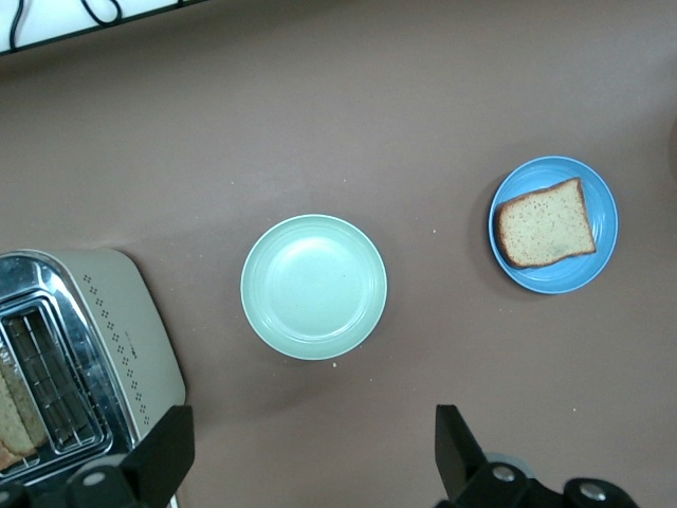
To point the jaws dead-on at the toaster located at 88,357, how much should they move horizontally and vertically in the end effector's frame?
228 mm to the left / 49 mm down
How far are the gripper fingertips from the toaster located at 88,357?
315 mm
